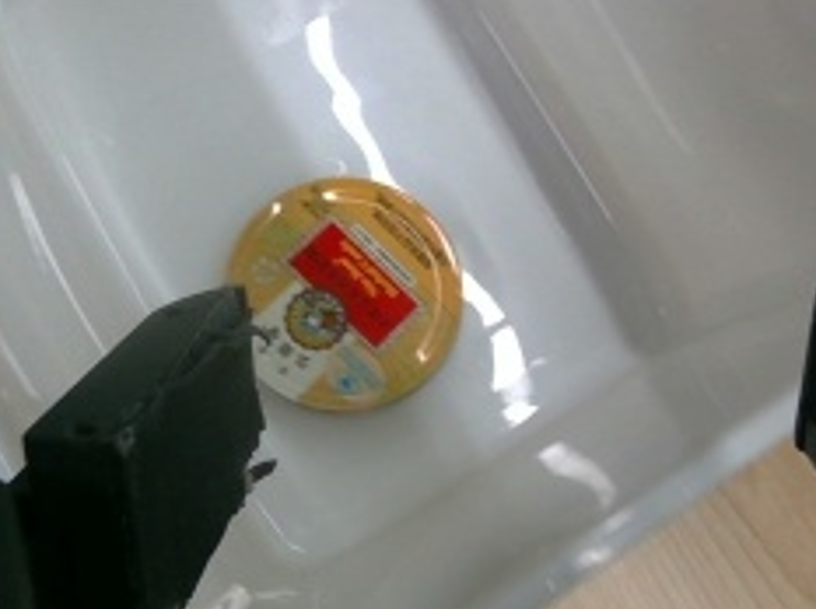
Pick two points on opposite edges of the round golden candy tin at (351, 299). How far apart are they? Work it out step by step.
Real size ≈ 6.7 cm
Edge pixels: (317, 184), (382, 402)
Size in the image = √((382 − 317)² + (402 − 184)²) = 227 px
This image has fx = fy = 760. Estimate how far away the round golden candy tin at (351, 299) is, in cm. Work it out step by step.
Depth = focal length × real size / size in the image = 760 × 6.7 / 227 = 22.4 cm
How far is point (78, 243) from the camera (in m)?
0.235
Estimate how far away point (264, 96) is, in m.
0.254
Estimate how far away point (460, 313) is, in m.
0.229
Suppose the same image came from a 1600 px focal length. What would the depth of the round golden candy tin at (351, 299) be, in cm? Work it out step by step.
Depth = focal length × real size / size in the image = 1600 × 6.7 / 227 = 47.2 cm
